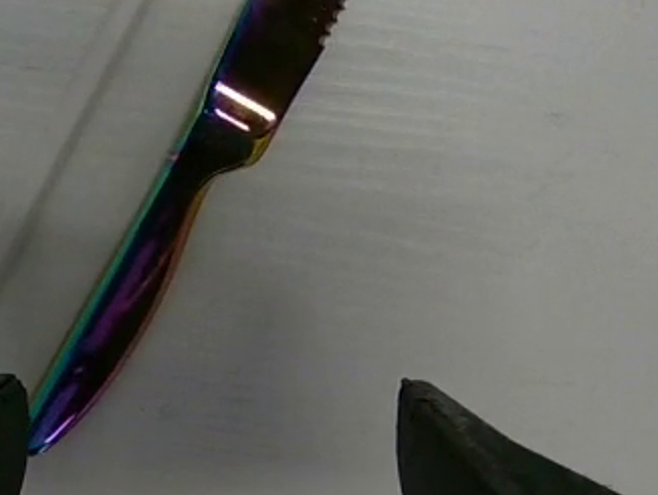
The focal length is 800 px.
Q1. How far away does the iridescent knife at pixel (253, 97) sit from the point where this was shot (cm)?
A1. 18.3 centimeters

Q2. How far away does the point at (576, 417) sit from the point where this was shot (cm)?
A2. 23.3 centimeters

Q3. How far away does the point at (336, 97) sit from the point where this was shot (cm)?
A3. 18.7 centimeters

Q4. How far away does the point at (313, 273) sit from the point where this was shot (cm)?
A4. 20.4 centimeters

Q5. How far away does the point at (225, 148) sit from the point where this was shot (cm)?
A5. 18.6 centimeters

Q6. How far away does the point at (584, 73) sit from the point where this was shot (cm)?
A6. 19.3 centimeters

